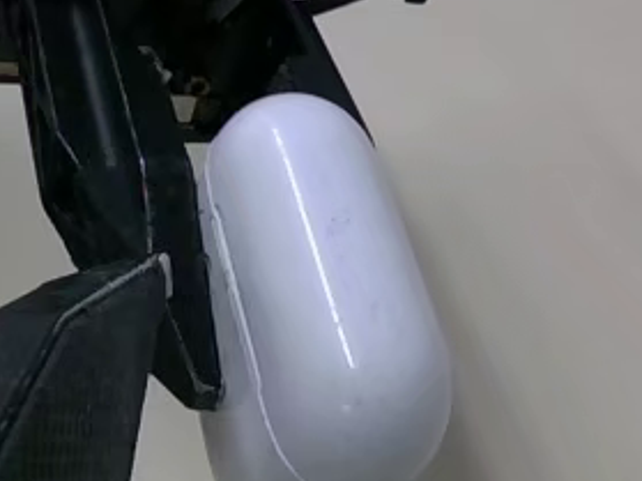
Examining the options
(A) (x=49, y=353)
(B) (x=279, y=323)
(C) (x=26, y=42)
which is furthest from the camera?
(C) (x=26, y=42)

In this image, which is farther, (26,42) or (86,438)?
(26,42)

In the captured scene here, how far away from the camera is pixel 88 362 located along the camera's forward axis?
8.1cm

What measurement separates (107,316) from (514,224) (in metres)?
0.235

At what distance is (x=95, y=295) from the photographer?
85mm

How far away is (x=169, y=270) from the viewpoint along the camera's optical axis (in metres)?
0.098

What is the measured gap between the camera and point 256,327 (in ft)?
0.338

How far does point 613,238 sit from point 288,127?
0.206 meters

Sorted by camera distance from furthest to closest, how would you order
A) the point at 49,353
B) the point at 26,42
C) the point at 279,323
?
the point at 26,42 > the point at 279,323 > the point at 49,353

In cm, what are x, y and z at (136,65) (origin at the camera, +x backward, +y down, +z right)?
(-12.9, -2.5, -2.6)

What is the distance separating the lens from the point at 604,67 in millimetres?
347

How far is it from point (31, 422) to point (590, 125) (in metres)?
0.292

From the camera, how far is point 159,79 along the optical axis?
12.9 cm

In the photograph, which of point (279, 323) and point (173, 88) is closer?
point (279, 323)

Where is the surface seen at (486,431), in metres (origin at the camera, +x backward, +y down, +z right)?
(-0.259, 0.055, 0.048)

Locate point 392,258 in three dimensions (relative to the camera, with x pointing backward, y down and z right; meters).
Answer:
(-0.105, 0.002, 0.008)

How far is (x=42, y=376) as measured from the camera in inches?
2.86

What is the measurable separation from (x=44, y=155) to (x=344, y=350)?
0.058m

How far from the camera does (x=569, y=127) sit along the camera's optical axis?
1.079ft

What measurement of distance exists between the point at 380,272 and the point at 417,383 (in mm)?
14

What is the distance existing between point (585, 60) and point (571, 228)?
8.7 centimetres

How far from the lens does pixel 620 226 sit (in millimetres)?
300
